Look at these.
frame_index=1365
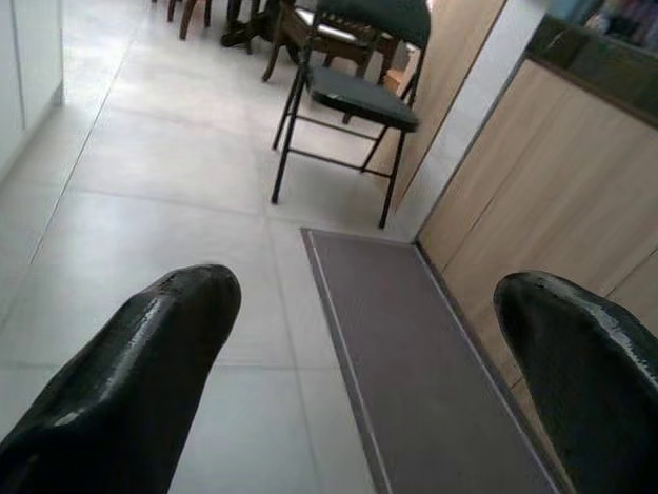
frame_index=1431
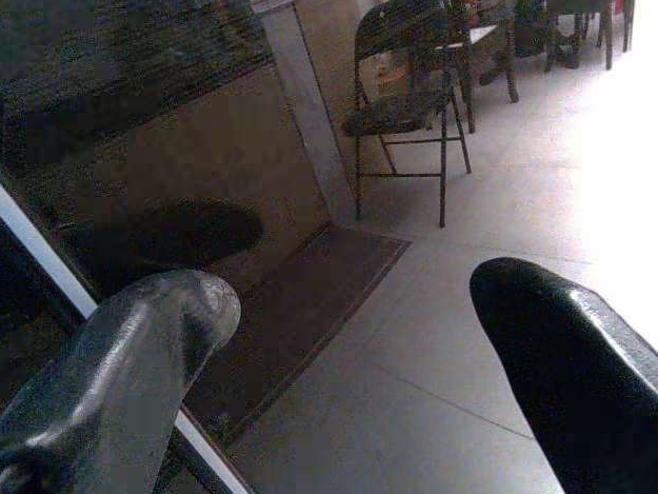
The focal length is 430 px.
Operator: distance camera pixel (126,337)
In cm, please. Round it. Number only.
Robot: 7
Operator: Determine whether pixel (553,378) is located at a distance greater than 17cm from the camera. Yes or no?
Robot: no
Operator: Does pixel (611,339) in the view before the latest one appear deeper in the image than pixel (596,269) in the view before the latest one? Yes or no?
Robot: no
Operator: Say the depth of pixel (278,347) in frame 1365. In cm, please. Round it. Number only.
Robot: 104
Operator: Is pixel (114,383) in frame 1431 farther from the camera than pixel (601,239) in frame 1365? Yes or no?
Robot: no
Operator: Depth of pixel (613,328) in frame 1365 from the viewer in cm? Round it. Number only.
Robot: 7
